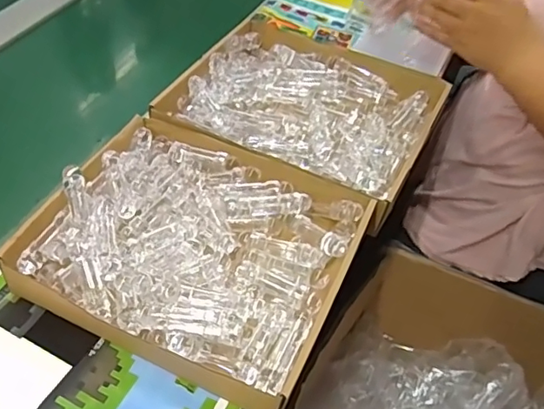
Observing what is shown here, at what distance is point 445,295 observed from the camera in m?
0.917

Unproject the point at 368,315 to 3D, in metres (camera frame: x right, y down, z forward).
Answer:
(0.143, 0.172, 0.839)

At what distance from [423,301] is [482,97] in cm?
33.2

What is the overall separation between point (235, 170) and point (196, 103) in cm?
12.3

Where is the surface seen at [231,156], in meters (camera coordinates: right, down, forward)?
(-0.050, -0.056, 0.642)

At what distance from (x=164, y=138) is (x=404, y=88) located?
37.4 centimetres

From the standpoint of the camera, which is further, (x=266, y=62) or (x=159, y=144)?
(x=266, y=62)

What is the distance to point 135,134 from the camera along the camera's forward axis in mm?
632

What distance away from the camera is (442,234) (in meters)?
0.915

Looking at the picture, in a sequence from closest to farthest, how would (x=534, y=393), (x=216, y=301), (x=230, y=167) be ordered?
(x=216, y=301), (x=230, y=167), (x=534, y=393)

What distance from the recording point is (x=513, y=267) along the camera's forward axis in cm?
84.2

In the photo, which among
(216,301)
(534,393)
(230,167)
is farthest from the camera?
(534,393)

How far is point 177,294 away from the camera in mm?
486

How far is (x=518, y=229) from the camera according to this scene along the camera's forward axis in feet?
2.715

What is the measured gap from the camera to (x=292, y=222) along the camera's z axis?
612 mm

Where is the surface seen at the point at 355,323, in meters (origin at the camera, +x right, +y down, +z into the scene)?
(0.128, 0.188, 0.854)

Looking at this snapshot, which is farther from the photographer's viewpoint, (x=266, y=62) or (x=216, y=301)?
(x=266, y=62)

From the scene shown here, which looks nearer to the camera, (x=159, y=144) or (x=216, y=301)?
(x=216, y=301)

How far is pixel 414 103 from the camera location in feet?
2.572

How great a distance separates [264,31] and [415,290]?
491 millimetres

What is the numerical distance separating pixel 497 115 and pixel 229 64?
1.280 ft

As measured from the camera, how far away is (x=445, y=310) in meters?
0.914

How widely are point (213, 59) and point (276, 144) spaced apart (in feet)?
0.575
